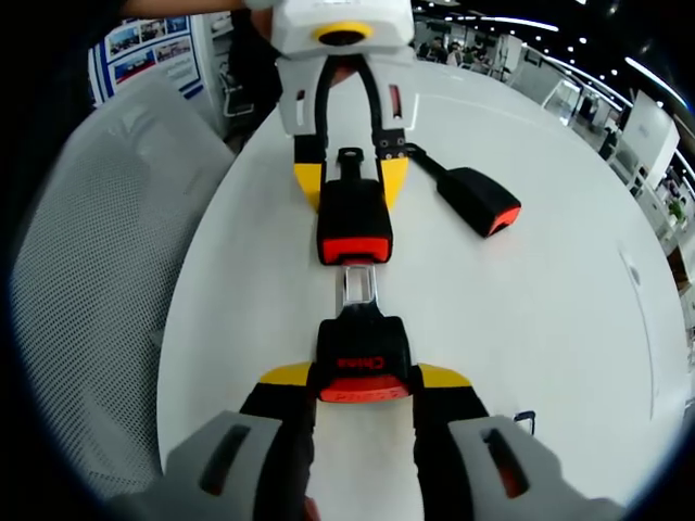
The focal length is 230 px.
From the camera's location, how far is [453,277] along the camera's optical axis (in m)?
0.158

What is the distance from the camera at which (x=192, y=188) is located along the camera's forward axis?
0.205 metres

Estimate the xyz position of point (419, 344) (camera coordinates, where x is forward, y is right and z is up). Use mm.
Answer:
(133, 40, -50)

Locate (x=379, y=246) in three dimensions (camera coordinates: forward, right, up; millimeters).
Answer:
(146, 16, 11)

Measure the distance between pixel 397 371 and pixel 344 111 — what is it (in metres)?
0.393

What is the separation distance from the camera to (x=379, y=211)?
0.153m

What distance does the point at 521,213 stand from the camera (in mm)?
198

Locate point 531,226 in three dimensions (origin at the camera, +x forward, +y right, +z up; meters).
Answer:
(0.188, 0.187, 0.040)

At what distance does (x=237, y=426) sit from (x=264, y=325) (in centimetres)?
9.2

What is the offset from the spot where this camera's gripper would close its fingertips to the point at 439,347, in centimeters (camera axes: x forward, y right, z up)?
(0.6, 4.9, 0.9)

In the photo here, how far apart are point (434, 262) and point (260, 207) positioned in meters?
0.163

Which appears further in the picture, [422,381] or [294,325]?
[294,325]

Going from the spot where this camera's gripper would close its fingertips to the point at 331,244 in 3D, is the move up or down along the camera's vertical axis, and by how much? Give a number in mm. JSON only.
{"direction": "up", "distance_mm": 74}

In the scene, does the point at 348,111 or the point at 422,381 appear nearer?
the point at 422,381

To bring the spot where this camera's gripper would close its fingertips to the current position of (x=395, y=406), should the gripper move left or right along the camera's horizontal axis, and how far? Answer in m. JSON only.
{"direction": "right", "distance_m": 0.020}

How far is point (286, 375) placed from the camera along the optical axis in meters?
0.089

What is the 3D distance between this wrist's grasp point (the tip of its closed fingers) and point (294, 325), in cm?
5.1

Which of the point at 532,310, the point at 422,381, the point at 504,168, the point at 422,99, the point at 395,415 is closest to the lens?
the point at 422,381

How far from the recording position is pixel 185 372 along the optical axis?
118mm

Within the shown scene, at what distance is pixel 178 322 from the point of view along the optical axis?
0.456ft

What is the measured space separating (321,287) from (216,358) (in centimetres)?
9.2

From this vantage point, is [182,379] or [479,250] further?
[479,250]

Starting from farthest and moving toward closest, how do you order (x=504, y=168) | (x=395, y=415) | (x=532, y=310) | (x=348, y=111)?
(x=348, y=111) > (x=504, y=168) > (x=532, y=310) > (x=395, y=415)

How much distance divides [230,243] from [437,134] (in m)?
0.308

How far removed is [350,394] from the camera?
10.0cm

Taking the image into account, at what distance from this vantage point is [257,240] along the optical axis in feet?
0.589

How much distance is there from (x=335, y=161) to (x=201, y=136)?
176 mm
